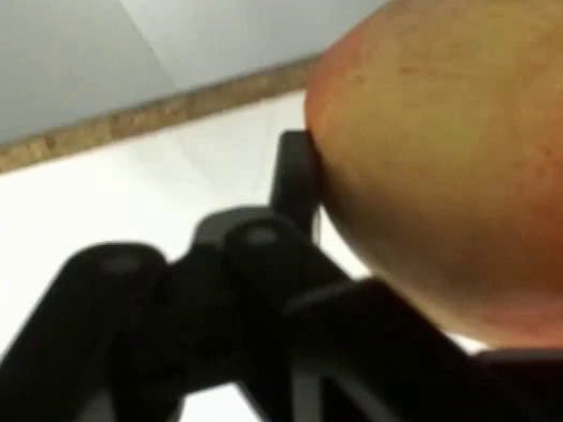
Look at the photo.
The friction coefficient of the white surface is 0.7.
**What's the difference between how far the point at <2, 67> is and how far the point at <484, 135> is from the camera (cm)?**
21.3 cm.

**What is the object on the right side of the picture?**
It is a rounded yellow-orange and reddish object that looks like a fruit, perhaps a mango or peach.

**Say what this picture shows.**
A black robotic gripper is up against a rounded, fruit-like object above a white surface.

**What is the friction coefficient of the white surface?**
0.7

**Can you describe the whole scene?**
A close-up view shows a dark gripper reaching up from the bottom of the picture toward a large yellow, orange and red object that looks like a fruit. Below them is a white surface with a brown, speckled edge, and a grey area lies beyond that edge.

